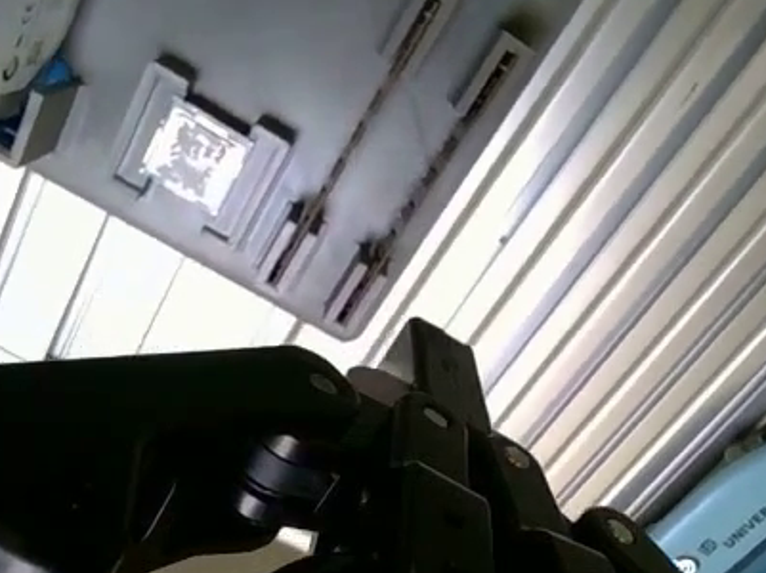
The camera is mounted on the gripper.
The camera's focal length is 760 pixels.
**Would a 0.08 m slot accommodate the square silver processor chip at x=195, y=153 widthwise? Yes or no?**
Yes

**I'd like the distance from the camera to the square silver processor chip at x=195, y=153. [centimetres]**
31.9 cm

